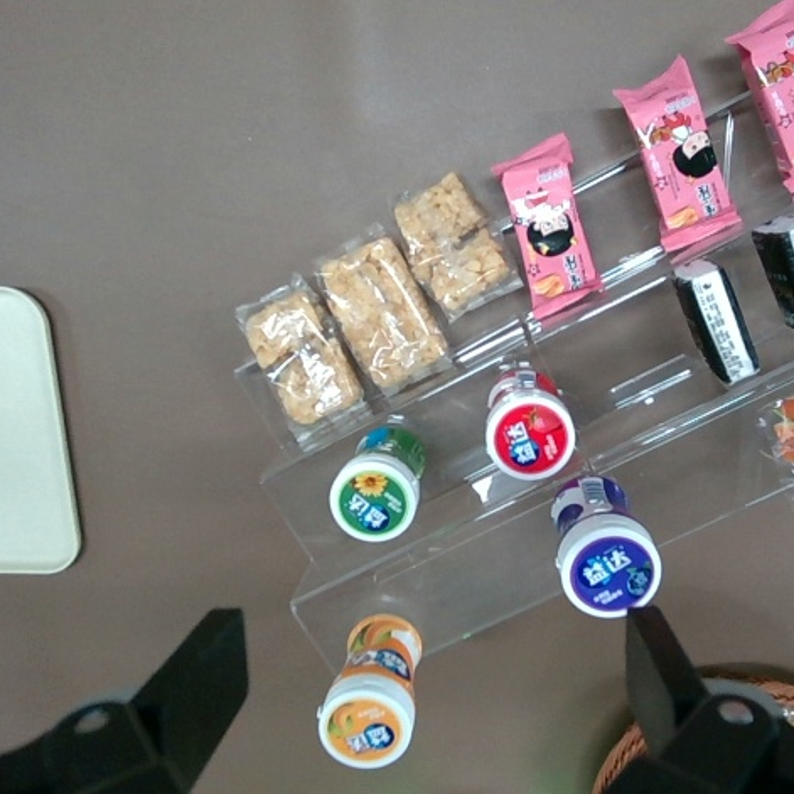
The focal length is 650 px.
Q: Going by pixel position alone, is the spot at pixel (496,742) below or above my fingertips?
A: The spot at pixel (496,742) appears below the fingertips in the picture.
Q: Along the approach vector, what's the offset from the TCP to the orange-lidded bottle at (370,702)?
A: For the fingertips to be even with the orange-lidded bottle at (370,702), the arm must advance 7.9 in.
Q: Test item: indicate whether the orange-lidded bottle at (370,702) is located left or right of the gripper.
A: Aligning the TCP with the orange-lidded bottle at (370,702) requires a shift to the left.
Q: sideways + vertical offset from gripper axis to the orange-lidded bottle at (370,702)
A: To center the orange-lidded bottle at (370,702) on the tool axis, the gripper moves 2.2 in to the left and 6.0 in down.
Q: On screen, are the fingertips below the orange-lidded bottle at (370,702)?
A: No.
